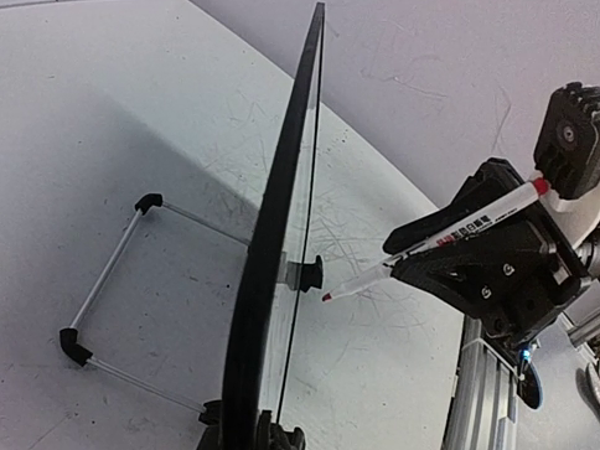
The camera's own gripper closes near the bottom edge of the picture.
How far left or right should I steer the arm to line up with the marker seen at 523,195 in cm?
13.4 cm right, approximately.

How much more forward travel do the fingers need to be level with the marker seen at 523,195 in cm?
Roughly 10.3 cm ahead of the tips.

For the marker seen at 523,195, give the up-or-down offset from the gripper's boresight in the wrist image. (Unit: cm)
I'd say 2.4 cm up.

